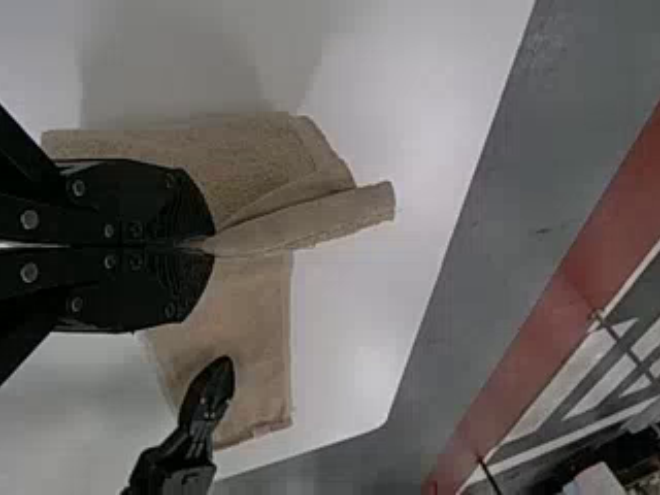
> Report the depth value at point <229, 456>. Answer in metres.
0.838 m.
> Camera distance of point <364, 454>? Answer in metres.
Looks like 3.578 m.
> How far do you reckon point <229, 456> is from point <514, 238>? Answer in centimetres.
About 173.6 cm.
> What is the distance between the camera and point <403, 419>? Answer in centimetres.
332.0 cm.
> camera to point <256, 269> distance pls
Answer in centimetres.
Approximately 52.0 cm.
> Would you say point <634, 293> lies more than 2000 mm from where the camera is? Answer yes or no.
Yes
